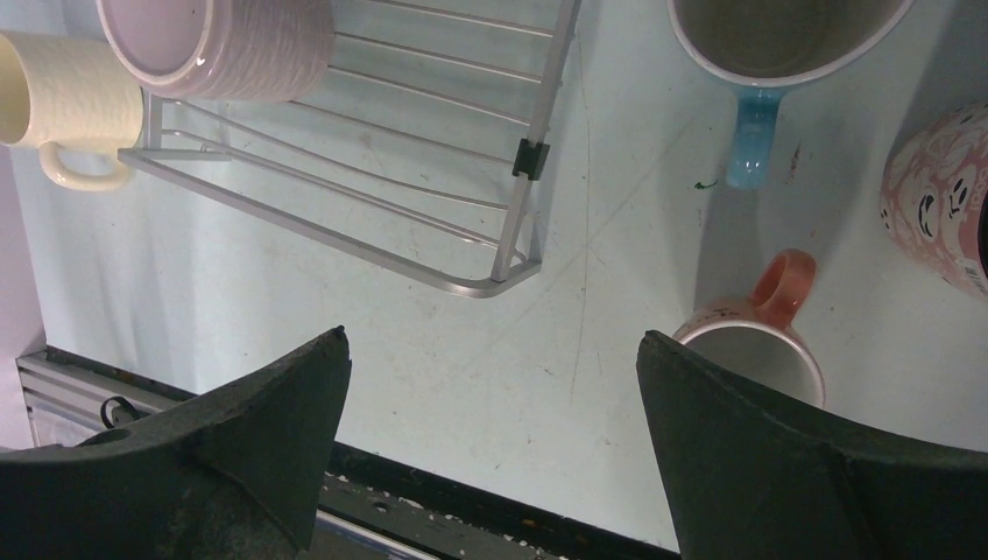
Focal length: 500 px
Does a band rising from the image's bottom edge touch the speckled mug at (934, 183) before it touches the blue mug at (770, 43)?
yes
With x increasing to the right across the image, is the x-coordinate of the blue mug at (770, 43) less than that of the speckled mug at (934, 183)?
yes
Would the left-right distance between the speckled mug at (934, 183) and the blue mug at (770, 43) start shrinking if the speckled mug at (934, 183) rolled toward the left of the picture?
yes
